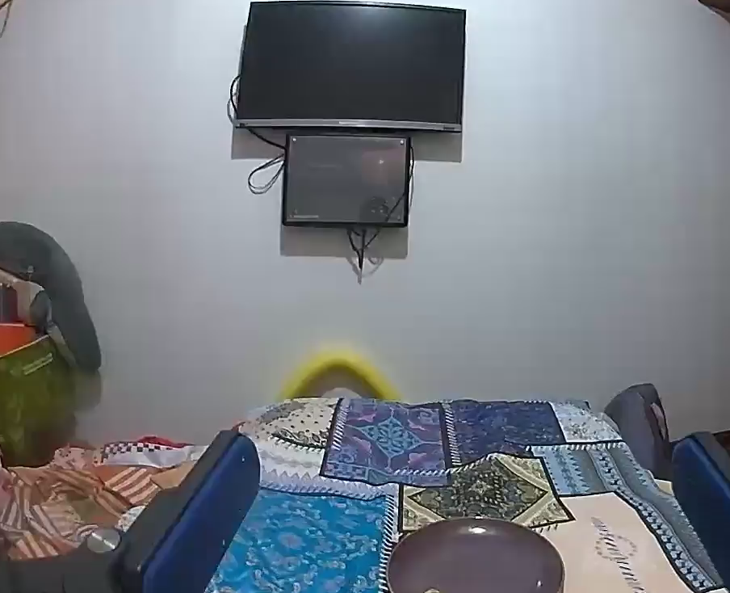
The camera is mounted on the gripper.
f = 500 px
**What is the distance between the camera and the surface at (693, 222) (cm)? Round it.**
162cm.

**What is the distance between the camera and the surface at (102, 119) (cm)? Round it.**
151cm.

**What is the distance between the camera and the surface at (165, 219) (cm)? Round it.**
157cm.

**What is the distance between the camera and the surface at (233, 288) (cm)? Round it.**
161cm.

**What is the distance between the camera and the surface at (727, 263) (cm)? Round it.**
164cm.

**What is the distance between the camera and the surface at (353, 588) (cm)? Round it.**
46cm.

